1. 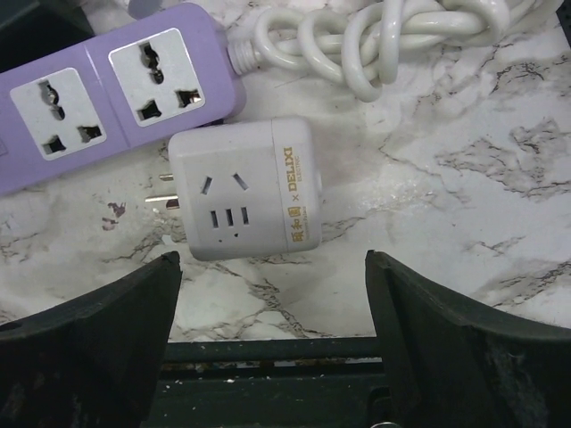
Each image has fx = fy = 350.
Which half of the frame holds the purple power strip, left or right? left
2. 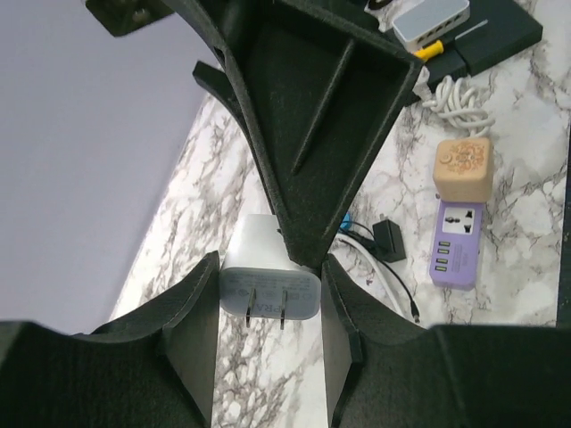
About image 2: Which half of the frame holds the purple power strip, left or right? right
